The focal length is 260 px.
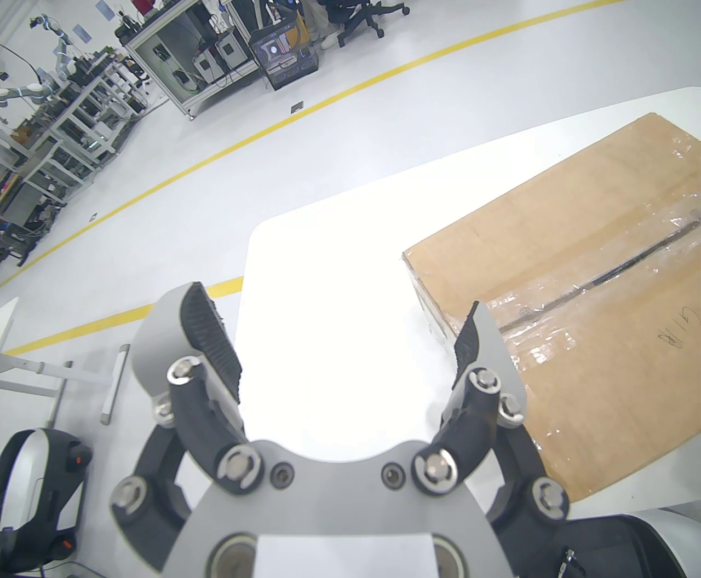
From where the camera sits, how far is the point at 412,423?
0.356 m

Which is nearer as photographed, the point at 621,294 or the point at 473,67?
the point at 621,294

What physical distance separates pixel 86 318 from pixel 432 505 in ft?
9.396

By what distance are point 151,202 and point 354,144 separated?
6.646 ft

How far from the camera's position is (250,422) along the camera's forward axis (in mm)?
452

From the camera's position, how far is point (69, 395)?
168.6 cm

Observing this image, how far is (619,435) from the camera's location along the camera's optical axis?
166 millimetres

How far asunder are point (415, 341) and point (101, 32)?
695.5cm

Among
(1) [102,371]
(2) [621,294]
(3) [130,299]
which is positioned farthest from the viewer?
(3) [130,299]

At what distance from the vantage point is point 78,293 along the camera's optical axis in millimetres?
2261

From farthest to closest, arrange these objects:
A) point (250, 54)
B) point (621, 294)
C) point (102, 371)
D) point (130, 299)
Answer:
point (250, 54)
point (130, 299)
point (102, 371)
point (621, 294)

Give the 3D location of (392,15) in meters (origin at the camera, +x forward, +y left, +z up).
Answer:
(2.194, -0.473, 2.484)

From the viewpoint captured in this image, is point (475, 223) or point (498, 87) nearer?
point (475, 223)

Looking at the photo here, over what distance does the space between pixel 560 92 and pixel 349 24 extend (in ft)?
6.335

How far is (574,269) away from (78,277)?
349.2 centimetres

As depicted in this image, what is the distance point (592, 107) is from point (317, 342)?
1.670 metres

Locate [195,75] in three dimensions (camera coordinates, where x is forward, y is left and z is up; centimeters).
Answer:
(257.4, 151.2, 223.3)

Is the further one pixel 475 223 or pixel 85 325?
pixel 85 325

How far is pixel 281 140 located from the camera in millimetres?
1957

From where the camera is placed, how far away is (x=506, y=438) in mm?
78

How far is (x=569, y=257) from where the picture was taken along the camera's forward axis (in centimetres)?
21.5

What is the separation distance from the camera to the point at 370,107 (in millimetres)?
1711

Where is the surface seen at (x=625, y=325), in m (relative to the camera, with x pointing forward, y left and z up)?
(0.184, -0.217, -0.027)
